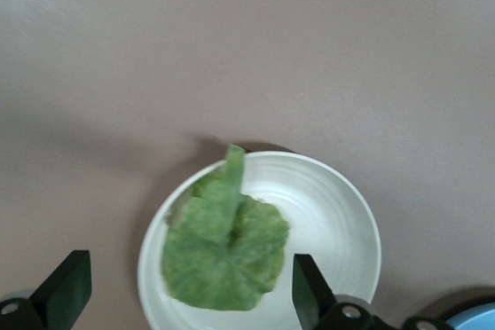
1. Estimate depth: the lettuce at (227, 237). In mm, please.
approximately 277 mm
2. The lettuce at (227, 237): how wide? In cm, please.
approximately 9.9 cm
